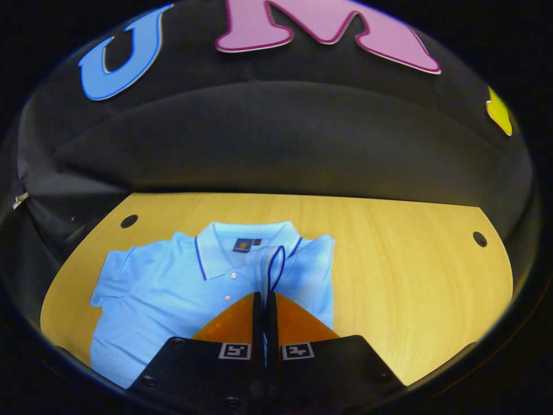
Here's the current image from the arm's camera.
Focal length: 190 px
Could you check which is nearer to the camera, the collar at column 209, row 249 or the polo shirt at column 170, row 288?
polo shirt

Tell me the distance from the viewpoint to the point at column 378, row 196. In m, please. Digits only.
0.372

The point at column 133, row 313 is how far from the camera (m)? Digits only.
0.160

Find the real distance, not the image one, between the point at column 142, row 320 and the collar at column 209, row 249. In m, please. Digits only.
0.172

